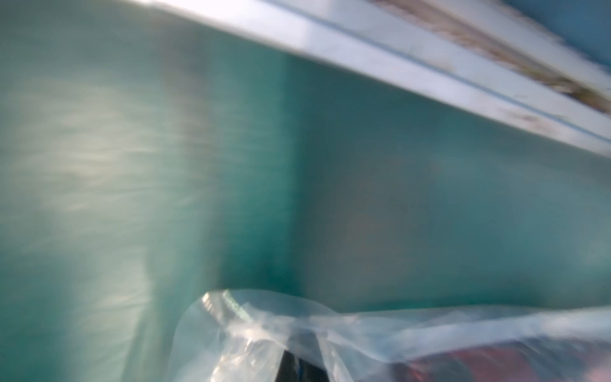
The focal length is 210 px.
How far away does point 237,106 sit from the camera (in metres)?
0.07

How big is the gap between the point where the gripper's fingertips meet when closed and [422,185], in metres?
0.08

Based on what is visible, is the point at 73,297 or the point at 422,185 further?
the point at 422,185

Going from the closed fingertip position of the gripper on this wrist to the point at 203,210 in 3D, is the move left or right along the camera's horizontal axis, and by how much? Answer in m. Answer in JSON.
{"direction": "left", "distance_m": 0.037}

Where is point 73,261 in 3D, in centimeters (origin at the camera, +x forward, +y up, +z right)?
(6.8, -1.9, -7.4)

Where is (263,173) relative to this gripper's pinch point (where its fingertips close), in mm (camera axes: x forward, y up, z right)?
(-12, 59, -15)

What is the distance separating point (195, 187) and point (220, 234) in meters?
0.02

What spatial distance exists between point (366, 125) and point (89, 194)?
0.10 m

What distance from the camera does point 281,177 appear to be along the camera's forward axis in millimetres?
85

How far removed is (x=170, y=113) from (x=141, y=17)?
2.3cm

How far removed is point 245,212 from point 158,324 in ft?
0.18

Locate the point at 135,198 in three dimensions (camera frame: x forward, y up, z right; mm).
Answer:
(71, 0, -56)

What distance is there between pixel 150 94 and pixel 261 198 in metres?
0.05

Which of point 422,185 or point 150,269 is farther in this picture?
point 422,185

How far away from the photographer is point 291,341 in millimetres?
82

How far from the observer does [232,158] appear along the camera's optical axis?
7.8 centimetres

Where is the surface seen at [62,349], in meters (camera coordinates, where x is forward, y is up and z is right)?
(0.074, -0.049, -0.084)

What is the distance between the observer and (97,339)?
0.256ft

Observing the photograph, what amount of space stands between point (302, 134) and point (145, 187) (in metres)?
0.06

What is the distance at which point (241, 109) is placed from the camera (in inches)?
2.89

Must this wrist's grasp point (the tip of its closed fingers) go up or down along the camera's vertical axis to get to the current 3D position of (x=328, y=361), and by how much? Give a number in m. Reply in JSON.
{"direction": "down", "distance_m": 0.027}

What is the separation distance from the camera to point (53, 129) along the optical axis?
0.06m

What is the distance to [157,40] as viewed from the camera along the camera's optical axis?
0.201ft

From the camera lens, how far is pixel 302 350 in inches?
2.95

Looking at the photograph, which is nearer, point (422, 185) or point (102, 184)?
point (102, 184)
